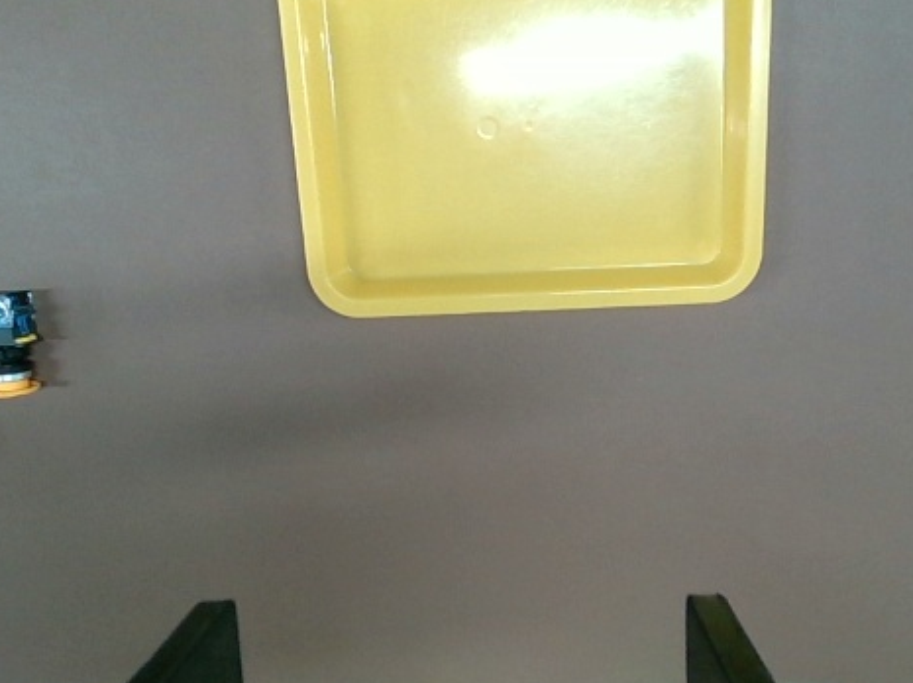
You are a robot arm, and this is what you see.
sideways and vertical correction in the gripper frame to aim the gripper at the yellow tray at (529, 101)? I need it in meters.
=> right by 0.026; up by 0.183
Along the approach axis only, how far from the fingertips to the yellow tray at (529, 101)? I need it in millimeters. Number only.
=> 408
